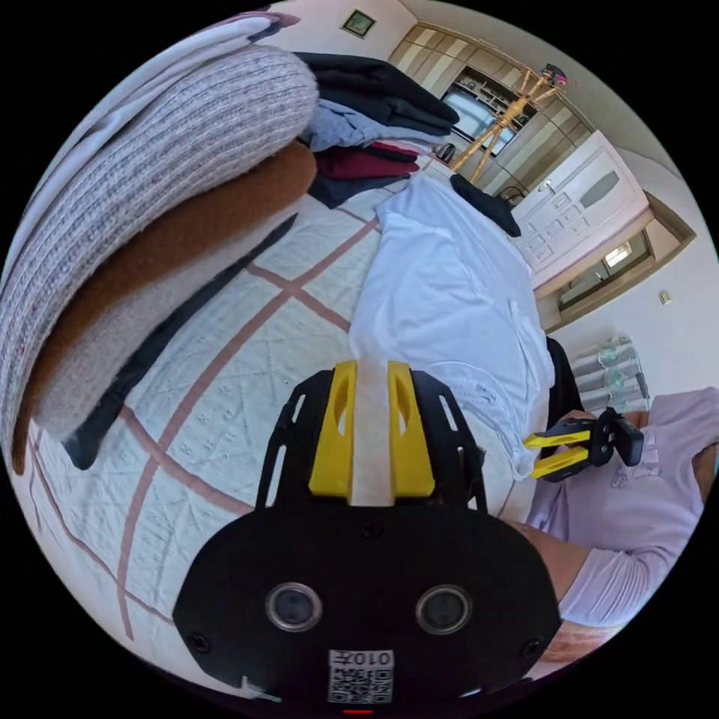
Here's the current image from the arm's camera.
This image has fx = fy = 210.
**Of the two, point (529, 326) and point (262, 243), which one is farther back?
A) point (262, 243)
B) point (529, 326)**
B

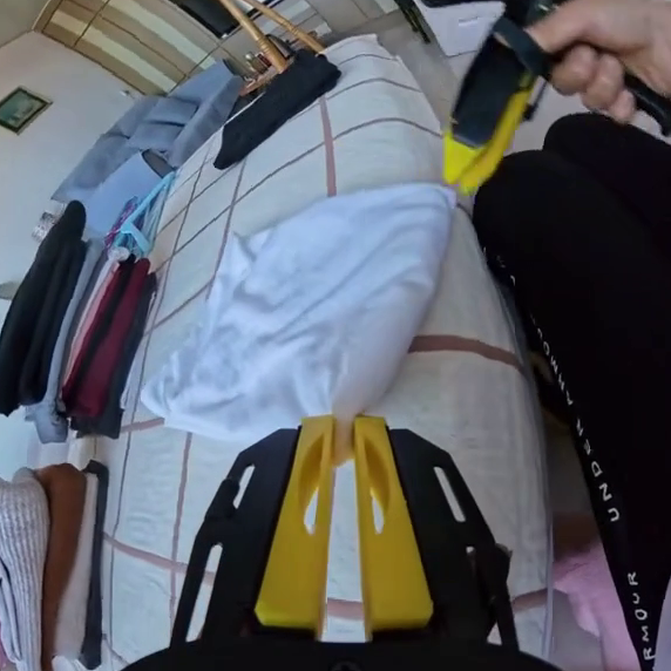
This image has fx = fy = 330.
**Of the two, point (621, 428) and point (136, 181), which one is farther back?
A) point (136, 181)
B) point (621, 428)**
A

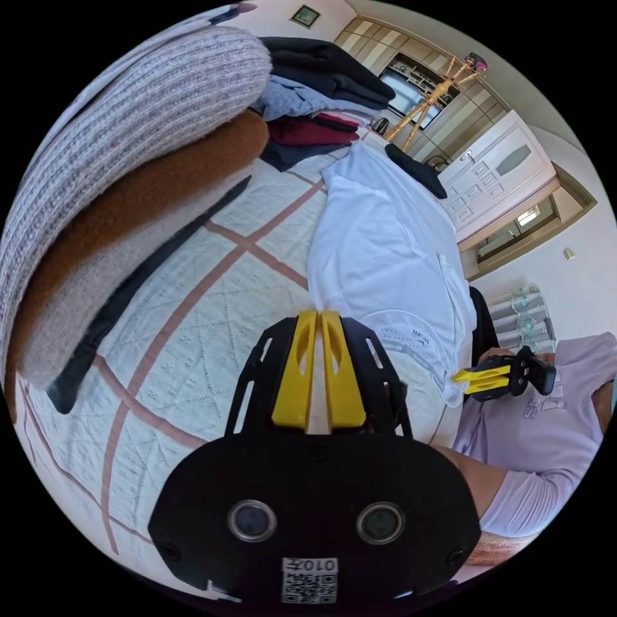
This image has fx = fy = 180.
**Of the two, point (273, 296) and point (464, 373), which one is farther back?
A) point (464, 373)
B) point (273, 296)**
A

